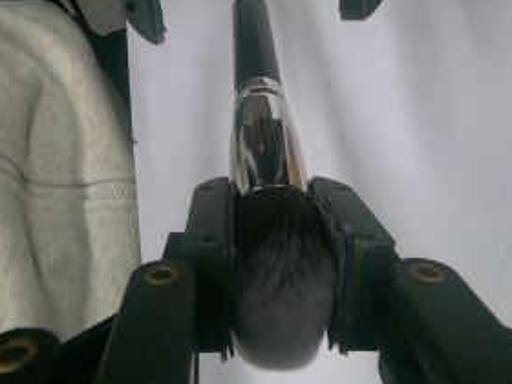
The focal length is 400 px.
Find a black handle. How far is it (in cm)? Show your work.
Location: (253, 39)
Edges: (234, 41), (270, 36)
Apparent span = √((270 - 234)² + (41 - 36)²) = 36 px
Physical span ≈ 1.3 cm
Depth = focal length · physical span / apparent span = 400 · 1.3 / 36 = 14.4 cm
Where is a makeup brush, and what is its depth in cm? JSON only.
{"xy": [282, 271], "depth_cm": 7.1}
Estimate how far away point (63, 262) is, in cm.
27.2
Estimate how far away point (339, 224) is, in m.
0.078
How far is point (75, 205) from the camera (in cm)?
28.0
